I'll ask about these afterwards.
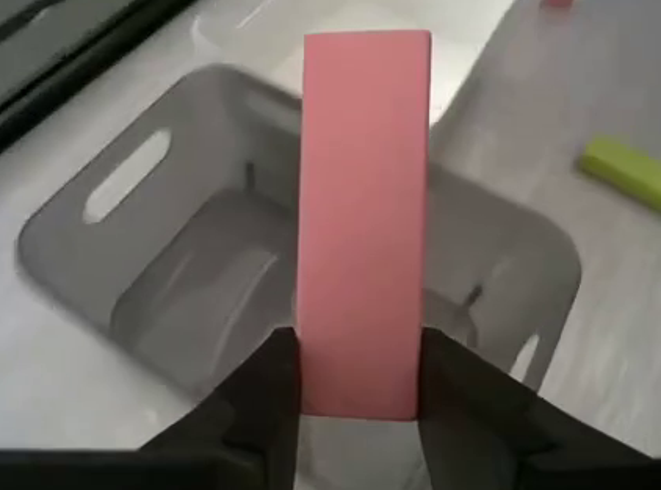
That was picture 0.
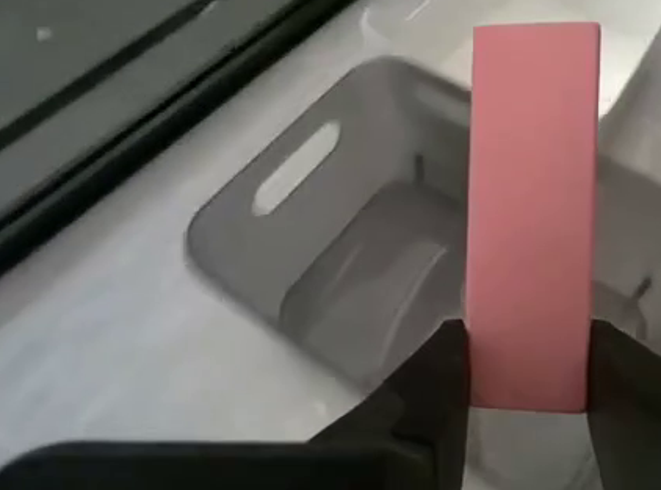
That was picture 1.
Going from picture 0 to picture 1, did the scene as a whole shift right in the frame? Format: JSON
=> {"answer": "yes"}
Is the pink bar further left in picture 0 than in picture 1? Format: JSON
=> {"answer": "yes"}
